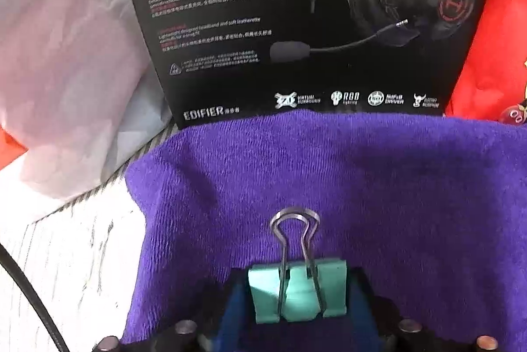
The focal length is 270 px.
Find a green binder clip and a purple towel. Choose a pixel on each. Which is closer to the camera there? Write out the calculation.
Green binder clip: at (290, 290), depth ≈ 10.8 cm
Purple towel: at (441, 209), depth ≈ 14.2 cm
Comparison: 10.8 < 14.2
Answer: green binder clip
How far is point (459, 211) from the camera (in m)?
0.141
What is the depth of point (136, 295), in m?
0.092
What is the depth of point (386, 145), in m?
0.138
